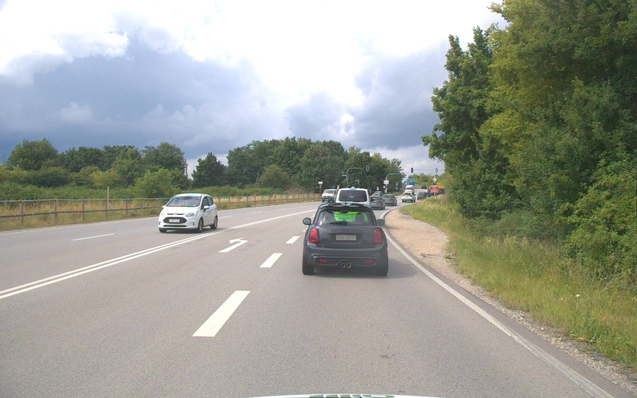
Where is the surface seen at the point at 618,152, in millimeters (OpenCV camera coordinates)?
(6134, -864, 11130)

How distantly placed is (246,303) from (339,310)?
1413 mm

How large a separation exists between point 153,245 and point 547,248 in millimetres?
11194

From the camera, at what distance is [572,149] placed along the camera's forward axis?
11.8 metres

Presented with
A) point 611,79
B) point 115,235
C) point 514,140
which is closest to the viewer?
point 611,79

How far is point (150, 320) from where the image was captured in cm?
663

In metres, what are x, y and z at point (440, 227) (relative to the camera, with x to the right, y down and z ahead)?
(6.85, 1.78, 31.43)

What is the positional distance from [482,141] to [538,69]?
9180 millimetres

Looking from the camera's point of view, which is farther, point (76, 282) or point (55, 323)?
point (76, 282)

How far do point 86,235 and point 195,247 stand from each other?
20.9 feet

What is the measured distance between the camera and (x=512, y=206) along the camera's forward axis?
2187 cm

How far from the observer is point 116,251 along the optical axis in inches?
582

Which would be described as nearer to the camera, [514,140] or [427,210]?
[514,140]

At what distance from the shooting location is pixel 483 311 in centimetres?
729

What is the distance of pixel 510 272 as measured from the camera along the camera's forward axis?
10.1 m

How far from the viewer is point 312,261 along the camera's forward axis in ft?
33.2

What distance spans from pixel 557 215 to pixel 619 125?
2276 mm

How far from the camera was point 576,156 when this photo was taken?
1289 cm

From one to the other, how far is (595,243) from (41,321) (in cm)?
978

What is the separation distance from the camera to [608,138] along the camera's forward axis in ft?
37.0

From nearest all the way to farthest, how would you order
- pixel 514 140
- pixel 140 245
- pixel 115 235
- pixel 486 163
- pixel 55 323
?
pixel 55 323 → pixel 140 245 → pixel 514 140 → pixel 115 235 → pixel 486 163

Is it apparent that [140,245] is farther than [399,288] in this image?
Yes

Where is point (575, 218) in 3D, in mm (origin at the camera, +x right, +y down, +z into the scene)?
(5293, 460, 11277)
